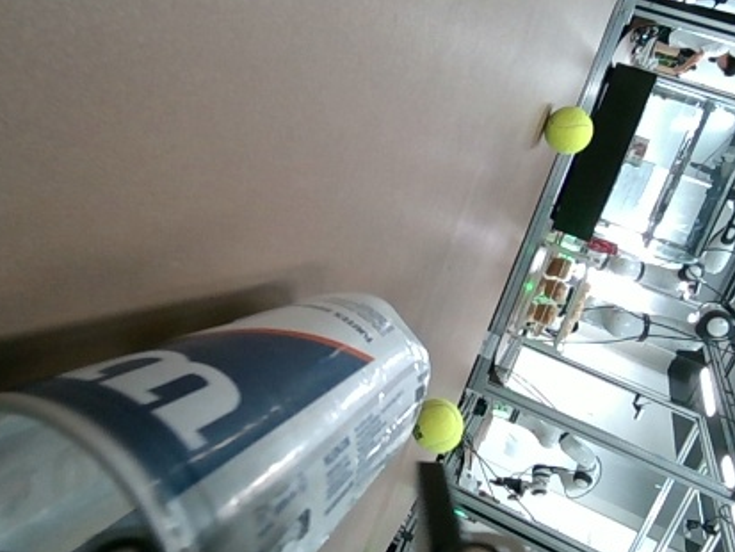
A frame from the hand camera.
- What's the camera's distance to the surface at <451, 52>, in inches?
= 15.6
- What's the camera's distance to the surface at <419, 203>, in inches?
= 18.3
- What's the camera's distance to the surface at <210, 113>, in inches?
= 7.6
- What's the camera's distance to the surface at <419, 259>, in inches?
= 21.2
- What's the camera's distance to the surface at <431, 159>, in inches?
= 17.7
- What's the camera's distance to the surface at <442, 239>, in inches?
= 23.9
